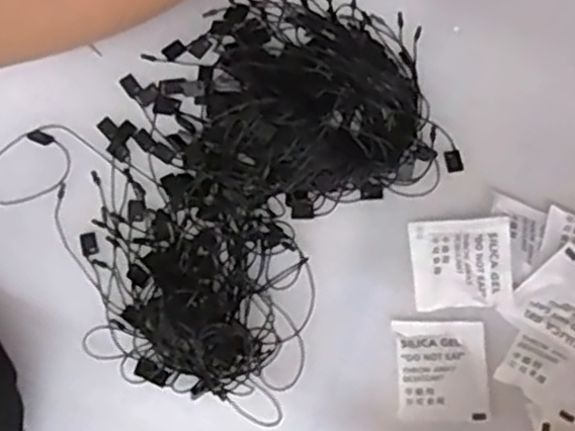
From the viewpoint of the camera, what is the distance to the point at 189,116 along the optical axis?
34.0cm

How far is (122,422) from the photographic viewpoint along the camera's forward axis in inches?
12.34

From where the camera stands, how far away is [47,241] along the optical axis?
329 mm

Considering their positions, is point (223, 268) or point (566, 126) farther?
point (566, 126)

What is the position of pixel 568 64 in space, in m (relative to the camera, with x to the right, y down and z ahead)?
(0.138, -0.074, 0.367)

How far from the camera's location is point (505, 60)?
365 mm

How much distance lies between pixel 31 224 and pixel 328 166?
13.7 centimetres

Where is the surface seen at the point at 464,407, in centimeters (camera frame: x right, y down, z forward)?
(7.4, 8.1, 31.3)

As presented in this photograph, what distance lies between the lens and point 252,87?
342 millimetres

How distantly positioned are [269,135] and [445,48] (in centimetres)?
10.3

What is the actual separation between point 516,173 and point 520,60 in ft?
0.199

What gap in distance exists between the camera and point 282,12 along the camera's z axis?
356 mm

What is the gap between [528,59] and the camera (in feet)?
1.206

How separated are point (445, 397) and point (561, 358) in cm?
5.0

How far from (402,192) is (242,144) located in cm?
7.6

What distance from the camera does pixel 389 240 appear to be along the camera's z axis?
13.12 inches

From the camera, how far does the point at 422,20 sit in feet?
1.183

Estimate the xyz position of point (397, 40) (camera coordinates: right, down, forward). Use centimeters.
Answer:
(5.3, -8.4, 35.7)

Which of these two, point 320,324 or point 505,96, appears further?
point 505,96

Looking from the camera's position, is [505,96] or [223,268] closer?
[223,268]

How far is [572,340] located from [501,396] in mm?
37
